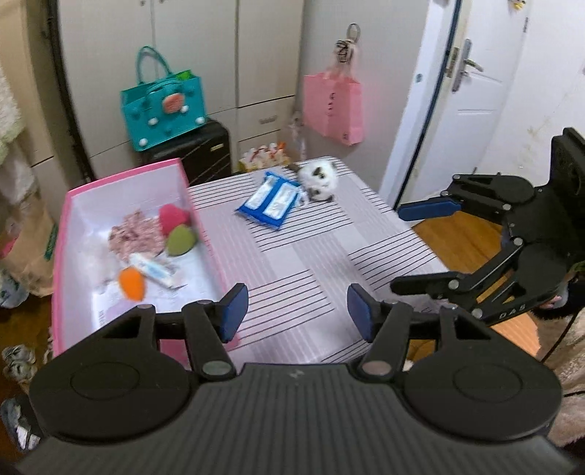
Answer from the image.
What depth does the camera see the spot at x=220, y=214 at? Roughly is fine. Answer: 47cm
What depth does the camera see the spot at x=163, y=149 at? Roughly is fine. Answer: 84cm
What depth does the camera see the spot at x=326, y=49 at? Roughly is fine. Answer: 101cm
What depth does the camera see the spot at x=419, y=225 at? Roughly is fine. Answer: 144cm
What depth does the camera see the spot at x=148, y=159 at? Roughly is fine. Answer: 82cm
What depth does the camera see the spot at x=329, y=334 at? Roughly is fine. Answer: 33cm
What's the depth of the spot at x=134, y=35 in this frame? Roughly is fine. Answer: 65cm
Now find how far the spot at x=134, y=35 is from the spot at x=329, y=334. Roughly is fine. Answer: 104cm
